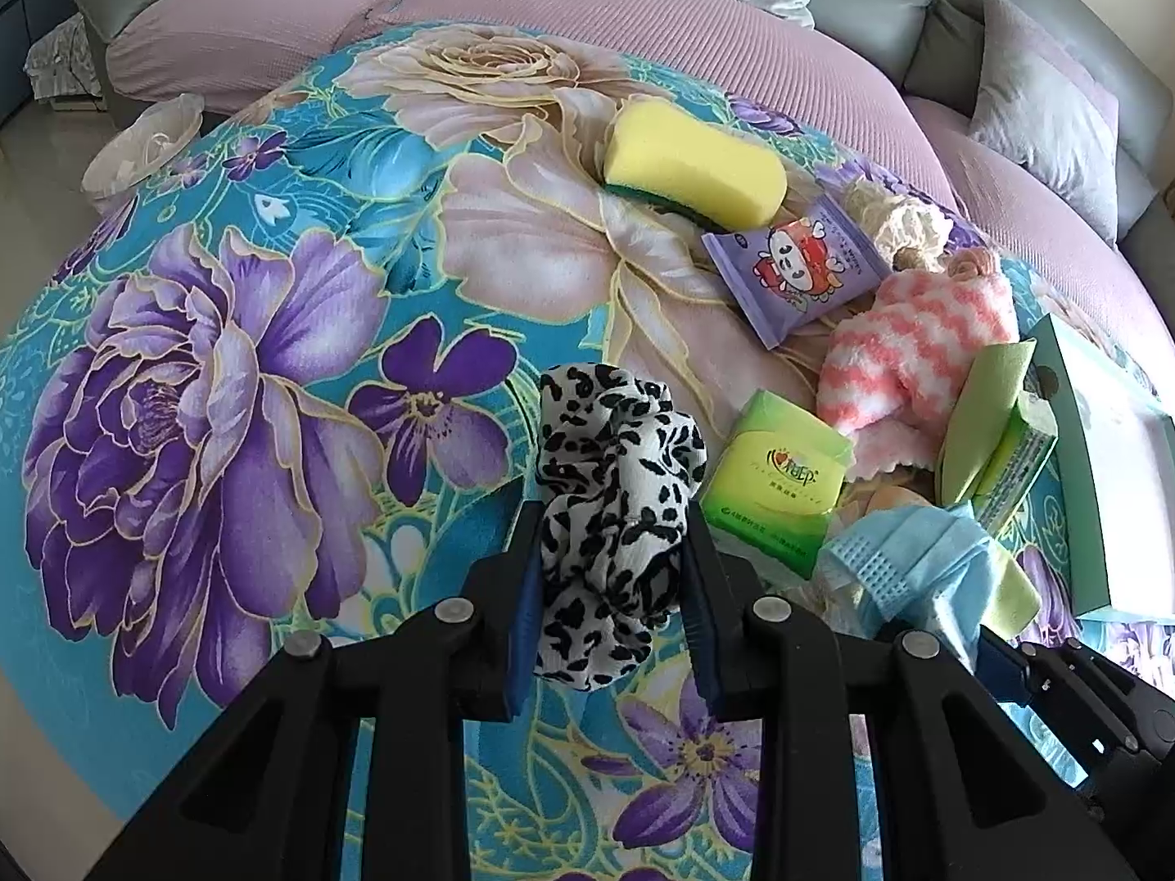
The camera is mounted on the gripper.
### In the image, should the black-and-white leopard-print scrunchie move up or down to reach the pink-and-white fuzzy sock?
up

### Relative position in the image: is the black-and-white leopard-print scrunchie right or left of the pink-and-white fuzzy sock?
left

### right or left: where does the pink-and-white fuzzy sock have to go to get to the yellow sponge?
left

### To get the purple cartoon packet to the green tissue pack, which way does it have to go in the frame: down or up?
down

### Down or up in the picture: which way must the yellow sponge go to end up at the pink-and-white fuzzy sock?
down

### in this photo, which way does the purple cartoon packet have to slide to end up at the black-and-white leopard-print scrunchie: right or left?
left

